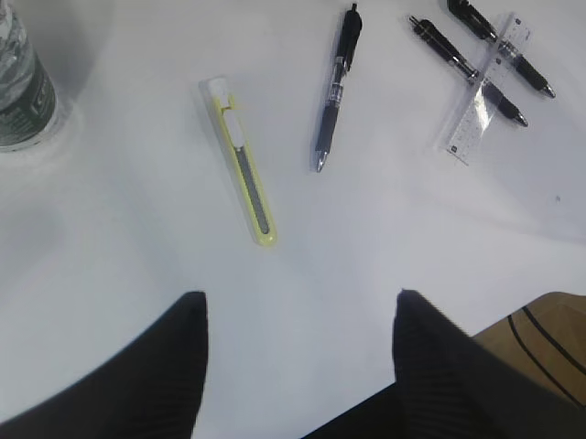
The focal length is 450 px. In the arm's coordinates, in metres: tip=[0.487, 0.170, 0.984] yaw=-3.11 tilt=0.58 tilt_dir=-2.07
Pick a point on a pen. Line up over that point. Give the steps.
Pen: pixel (352, 22)
Where the gripper would land: (205, 282)
Offset right in the image ≈ 0.113 m
Offset up in the image ≈ 0.211 m
Image right, in the arm's axes = (cos(yaw), sin(yaw)) = (cos(-3.11), sin(-3.11)) = (-1.000, -0.032)
Image up, in the arm's axes = (-sin(yaw), cos(yaw)) = (0.032, -1.000)
Move = offset right * image right + offset up * image up = 0.113 * (-1.000, -0.032) + 0.211 * (0.032, -1.000) = (-0.106, -0.215) m
Target = tip + move = (0.487, 0.170) + (-0.106, -0.215) = (0.381, -0.045) m
Length of the move = sqrt((-0.106)^2 + (-0.215)^2) = 0.240 m
Lined up already (within 0.02 m)? 0.240 >= 0.02, so no
